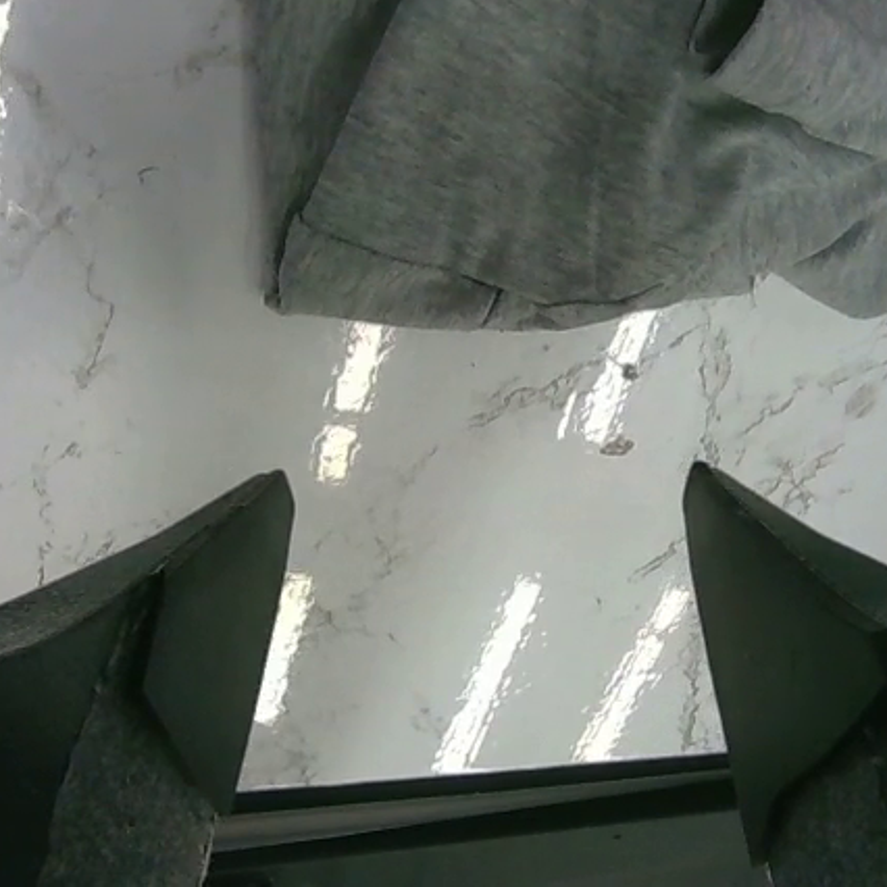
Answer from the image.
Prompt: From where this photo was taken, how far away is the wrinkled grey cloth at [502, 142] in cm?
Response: 18.1 cm

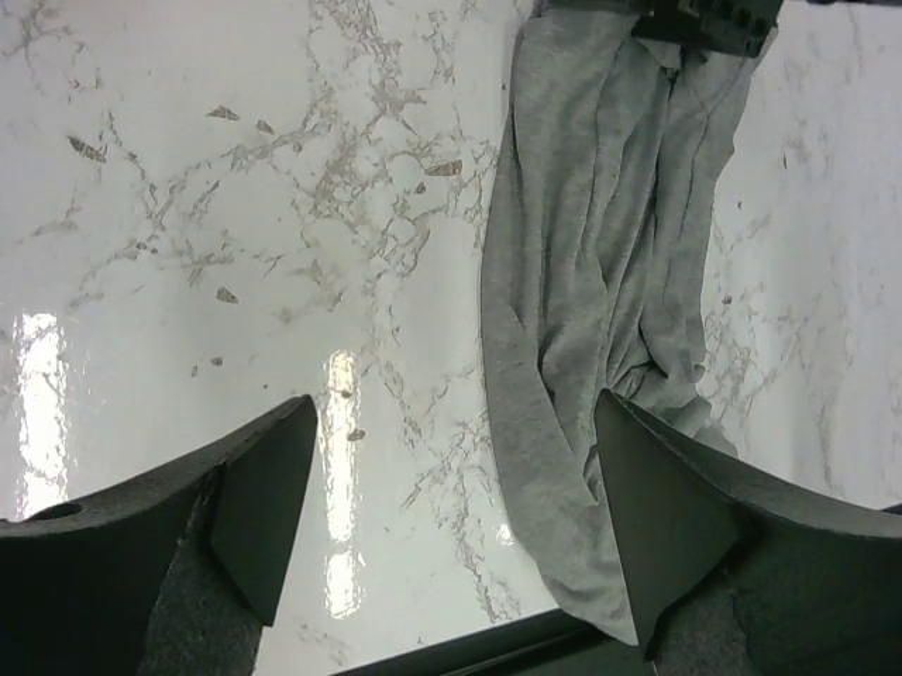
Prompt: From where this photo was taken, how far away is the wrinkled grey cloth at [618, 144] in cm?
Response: 38.2 cm

